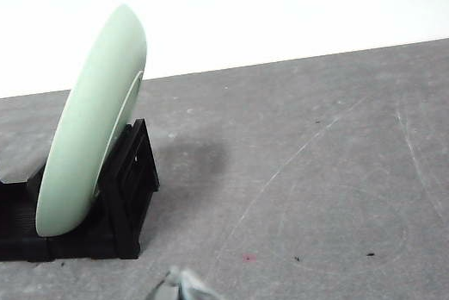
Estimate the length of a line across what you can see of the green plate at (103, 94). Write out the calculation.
Physical size ≈ 17.3 cm
Edge pixels: (43, 235), (137, 19)
Size in the image = sqrt((137 - 43)^2 + (235 - 19)^2) = 236 px
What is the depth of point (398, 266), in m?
0.27
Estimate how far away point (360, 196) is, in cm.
34.6
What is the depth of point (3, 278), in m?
0.33
